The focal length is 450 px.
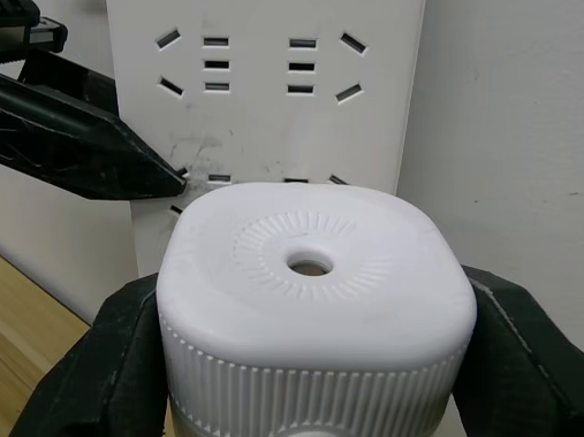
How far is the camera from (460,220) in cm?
15.7

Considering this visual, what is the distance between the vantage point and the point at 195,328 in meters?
0.067

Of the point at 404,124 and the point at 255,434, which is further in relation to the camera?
the point at 404,124

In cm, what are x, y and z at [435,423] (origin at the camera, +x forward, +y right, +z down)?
(7.9, 2.5, 3.6)

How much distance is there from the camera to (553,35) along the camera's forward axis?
0.405 feet

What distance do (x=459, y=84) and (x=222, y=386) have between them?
11.3cm

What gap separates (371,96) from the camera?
0.397 feet

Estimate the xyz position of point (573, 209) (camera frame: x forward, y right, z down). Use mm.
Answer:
(139, 84, -3)

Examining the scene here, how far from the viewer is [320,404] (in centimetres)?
6.8

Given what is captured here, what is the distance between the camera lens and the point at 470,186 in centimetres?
15.0

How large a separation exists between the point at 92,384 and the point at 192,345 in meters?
0.015

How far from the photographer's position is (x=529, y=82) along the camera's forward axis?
0.130 metres

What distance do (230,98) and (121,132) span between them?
32 millimetres

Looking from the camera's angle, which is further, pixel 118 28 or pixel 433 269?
pixel 118 28

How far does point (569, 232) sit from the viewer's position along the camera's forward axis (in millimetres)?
142

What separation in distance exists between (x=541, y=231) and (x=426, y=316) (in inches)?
3.71

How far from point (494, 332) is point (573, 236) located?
85 millimetres

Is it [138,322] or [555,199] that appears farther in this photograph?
[555,199]

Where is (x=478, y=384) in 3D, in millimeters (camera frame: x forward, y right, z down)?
(81, 33, 30)

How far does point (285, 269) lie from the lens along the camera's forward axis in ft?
0.268
